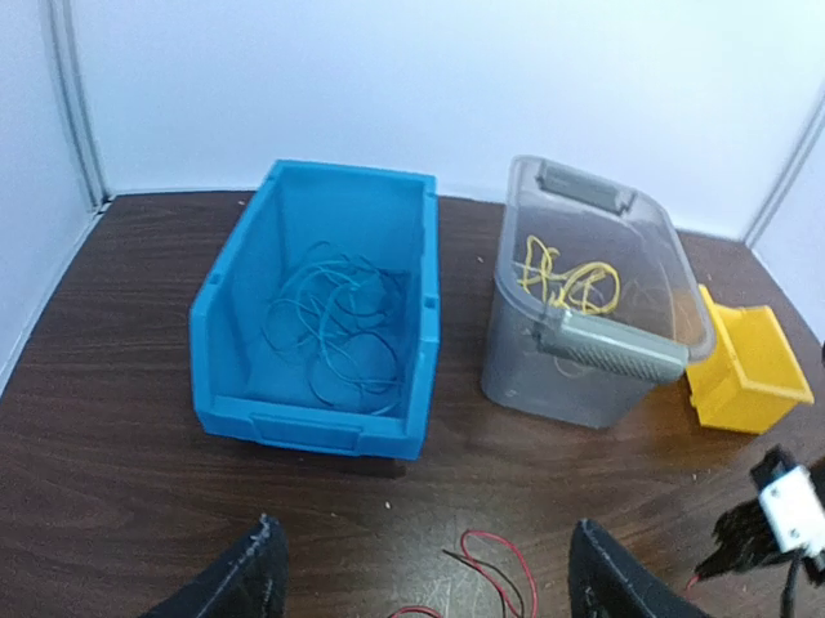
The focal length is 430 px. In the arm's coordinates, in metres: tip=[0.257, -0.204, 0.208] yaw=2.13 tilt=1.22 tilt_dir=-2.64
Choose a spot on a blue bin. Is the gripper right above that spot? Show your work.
Blue bin: pixel (304, 393)
Spot straight below the gripper: below the image
Offset right in the image ≈ -0.068 m
Offset up in the image ≈ 0.171 m
Image right, in the arm's axes = (cos(yaw), sin(yaw)) = (cos(2.13), sin(2.13)) = (-0.531, 0.848)
Image up, in the arm's axes = (-sin(yaw), cos(yaw)) = (-0.848, -0.531)
Move = offset right · image right + offset up · image up = -0.068 · (-0.531, 0.848) + 0.171 · (-0.848, -0.531) = (-0.109, -0.148) m
New position = tip + move = (0.257, -0.204) + (-0.109, -0.148) = (0.148, -0.352) m
Length of the move = √((-0.109)² + (-0.148)²) = 0.184 m
Lined up (within 0.02 m)? 0.184 ≥ 0.02, so no
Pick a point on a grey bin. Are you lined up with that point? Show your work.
Grey bin: pixel (646, 341)
Spot straight below the gripper: below the image
Offset right in the image ≈ 0.143 m
Offset up in the image ≈ 0.136 m
Image right, in the arm's axes = (cos(yaw), sin(yaw)) = (cos(2.13), sin(2.13)) = (-0.531, 0.848)
Image up, in the arm's axes = (-sin(yaw), cos(yaw)) = (-0.848, -0.531)
Move = offset right · image right + offset up · image up = 0.143 · (-0.531, 0.848) + 0.136 · (-0.848, -0.531) = (-0.191, 0.049) m
New position = tip + move = (0.257, -0.204) + (-0.191, 0.049) = (0.066, -0.155) m
Length of the move = √((-0.191)² + 0.049²) = 0.197 m
Lined up (within 0.02 m)? 0.197 ≥ 0.02, so no
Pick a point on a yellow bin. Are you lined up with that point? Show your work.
Yellow bin: pixel (749, 385)
Spot straight below the gripper: below the image
Offset right in the image ≈ 0.317 m
Offset up in the image ≈ 0.159 m
Image right, in the arm's axes = (cos(yaw), sin(yaw)) = (cos(2.13), sin(2.13)) = (-0.531, 0.848)
Image up, in the arm's axes = (-sin(yaw), cos(yaw)) = (-0.848, -0.531)
Move = offset right · image right + offset up · image up = 0.317 · (-0.531, 0.848) + 0.159 · (-0.848, -0.531) = (-0.303, 0.184) m
New position = tip + move = (0.257, -0.204) + (-0.303, 0.184) = (-0.046, -0.020) m
Length of the move = √((-0.303)² + 0.184²) = 0.354 m
Lined up (within 0.02 m)? 0.354 ≥ 0.02, so no
